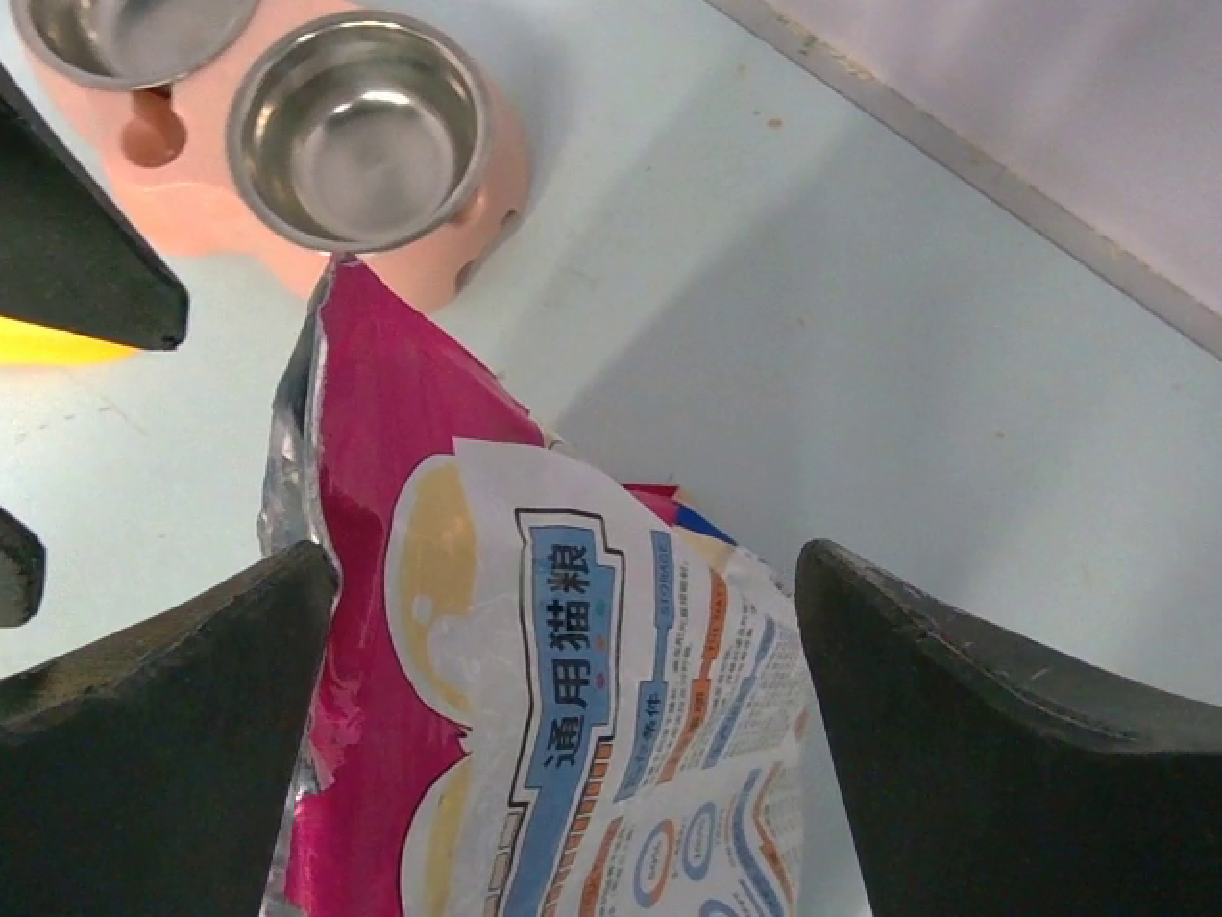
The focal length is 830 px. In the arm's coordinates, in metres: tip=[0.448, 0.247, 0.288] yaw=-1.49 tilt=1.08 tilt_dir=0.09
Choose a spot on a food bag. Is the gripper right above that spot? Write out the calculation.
Food bag: pixel (563, 696)
Going straight down, the gripper lands at: (563, 569)
Error right in the picture ≈ 0.000 m
Error up in the picture ≈ -0.028 m
Picture right, in the arm's axes = (cos(yaw), sin(yaw)) = (cos(-1.49), sin(-1.49)) = (0.081, -0.997)
Picture up, in the arm's axes = (-sin(yaw), cos(yaw)) = (0.997, 0.081)
Move = error right * picture right + error up * picture up = 0.000 * (0.081, -0.997) + (-0.028) * (0.997, 0.081) = (-0.028, -0.002) m
Goal = tip + move = (0.448, 0.247) + (-0.028, -0.002) = (0.420, 0.245) m
Length of the move = sqrt((-0.028)^2 + (-0.002)^2) = 0.028 m
Lined up (within 0.02 m)? 0.028 >= 0.02, so no
